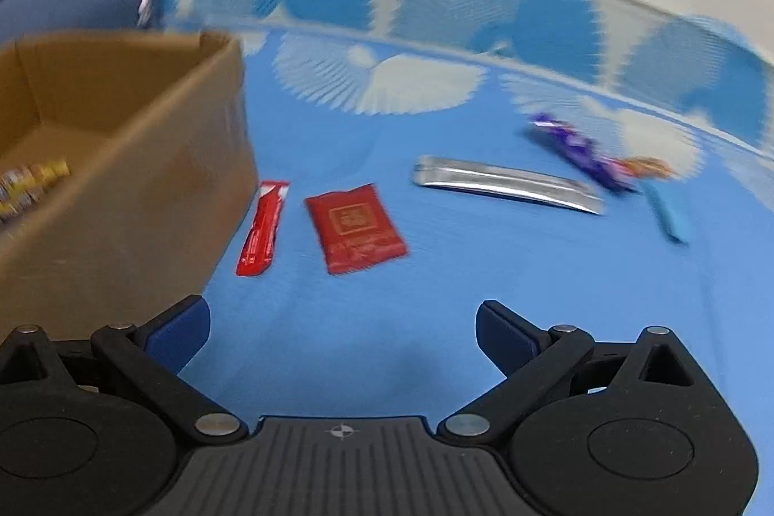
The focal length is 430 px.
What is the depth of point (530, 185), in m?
0.332
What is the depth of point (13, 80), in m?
0.325
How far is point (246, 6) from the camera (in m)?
0.553
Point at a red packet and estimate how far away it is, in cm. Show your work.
Pixel: (358, 235)
Edge pixels: (320, 238), (387, 216)
Size in the image = sqrt((387 - 320)^2 + (238 - 216)^2) = 71 px
True size: about 5.2 cm
Distance = focal length * true size / size in the image = 430 * 5.2 / 71 = 31.5 cm
